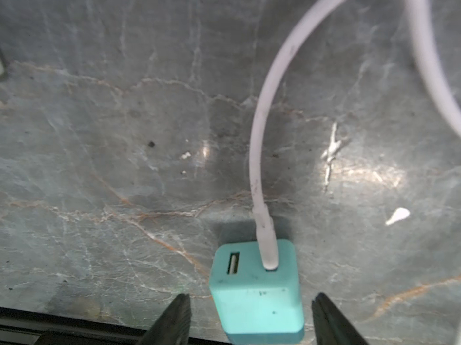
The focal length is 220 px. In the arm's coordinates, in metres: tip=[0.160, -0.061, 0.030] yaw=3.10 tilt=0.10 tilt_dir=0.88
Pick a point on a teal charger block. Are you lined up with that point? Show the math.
Teal charger block: pixel (257, 298)
Going straight down, the gripper lands at: (250, 299)
Offset right in the image ≈ 0.003 m
Offset up in the image ≈ 0.001 m
Image right, in the arm's axes = (cos(yaw), sin(yaw)) = (cos(3.10), sin(3.10)) = (-0.999, 0.042)
Image up, in the arm's axes = (-sin(yaw), cos(yaw)) = (-0.042, -0.999)
Move = offset right × image right + offset up × image up = 0.003 × (-0.999, 0.042) + 0.001 × (-0.042, -0.999) = (-0.003, -0.001) m
Target = tip + move = (0.160, -0.061) + (-0.003, -0.001) = (0.157, -0.062) m
Distance to move = √((-0.003)² + (-0.001)²) = 0.003 m
Lined up (within 0.02 m)? 0.003 < 0.02, so yes
